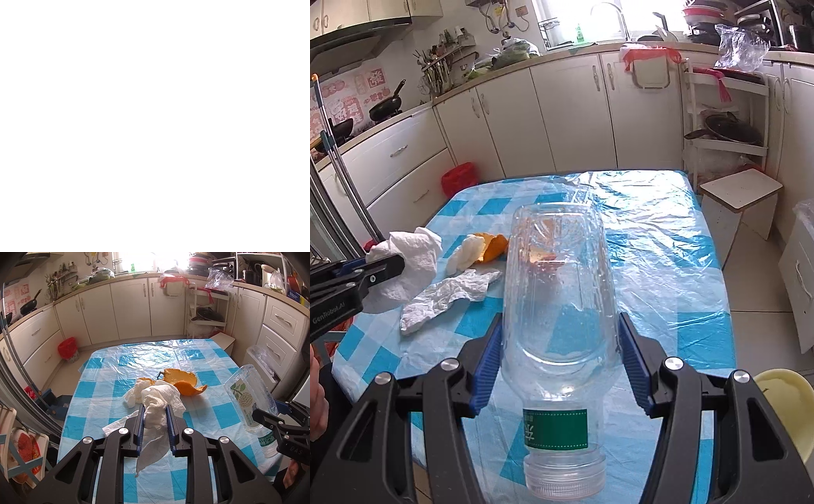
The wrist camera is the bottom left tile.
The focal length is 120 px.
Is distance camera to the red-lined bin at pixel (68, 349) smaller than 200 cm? Yes.
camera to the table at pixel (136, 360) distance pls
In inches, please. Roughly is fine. 14 in.
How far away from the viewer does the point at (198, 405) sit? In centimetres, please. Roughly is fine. 24 cm.
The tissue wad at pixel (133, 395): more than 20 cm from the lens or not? Yes.
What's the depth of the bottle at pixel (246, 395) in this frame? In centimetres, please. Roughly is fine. 13 cm.
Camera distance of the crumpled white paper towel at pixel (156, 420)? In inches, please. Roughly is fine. 4 in.
